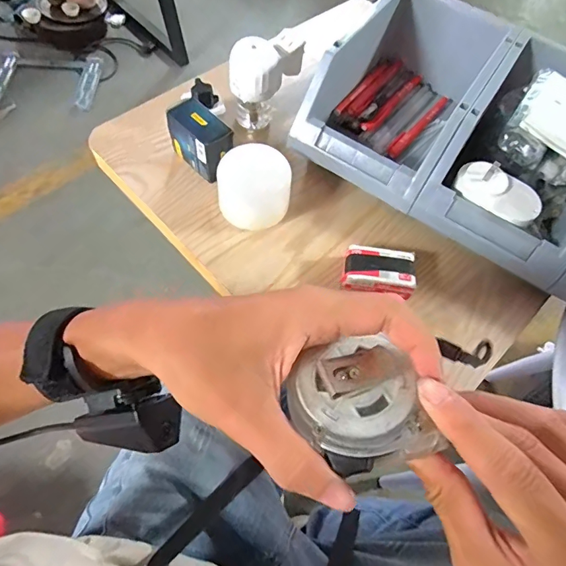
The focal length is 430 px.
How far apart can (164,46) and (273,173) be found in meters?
1.482

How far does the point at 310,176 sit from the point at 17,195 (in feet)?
3.895

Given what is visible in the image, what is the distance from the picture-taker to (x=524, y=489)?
15.6 cm

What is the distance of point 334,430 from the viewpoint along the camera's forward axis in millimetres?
187

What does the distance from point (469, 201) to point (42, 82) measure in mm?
1659

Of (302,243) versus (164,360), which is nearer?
(164,360)

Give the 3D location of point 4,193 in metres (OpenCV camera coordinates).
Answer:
(-0.832, -0.267, 1.310)

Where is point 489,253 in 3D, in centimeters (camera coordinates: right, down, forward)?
(20.9, -3.0, 43.3)

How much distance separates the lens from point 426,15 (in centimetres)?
52.7

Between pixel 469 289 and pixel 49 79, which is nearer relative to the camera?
pixel 469 289

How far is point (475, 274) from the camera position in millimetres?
462

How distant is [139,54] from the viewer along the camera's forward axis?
1615mm

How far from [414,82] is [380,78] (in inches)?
2.15

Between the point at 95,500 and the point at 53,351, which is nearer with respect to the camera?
the point at 53,351

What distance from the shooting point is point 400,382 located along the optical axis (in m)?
0.200

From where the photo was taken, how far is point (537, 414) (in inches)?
7.48

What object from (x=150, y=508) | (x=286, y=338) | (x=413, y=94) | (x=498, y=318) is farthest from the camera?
(x=413, y=94)

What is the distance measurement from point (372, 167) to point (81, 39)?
1.665 metres

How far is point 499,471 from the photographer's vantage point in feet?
0.526

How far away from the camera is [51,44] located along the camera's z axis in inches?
64.33

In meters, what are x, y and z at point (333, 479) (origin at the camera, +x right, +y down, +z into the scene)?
(0.021, 0.081, 0.180)

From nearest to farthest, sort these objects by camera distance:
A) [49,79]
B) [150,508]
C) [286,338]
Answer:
[286,338], [150,508], [49,79]

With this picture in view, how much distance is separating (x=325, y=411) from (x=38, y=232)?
1.469 m
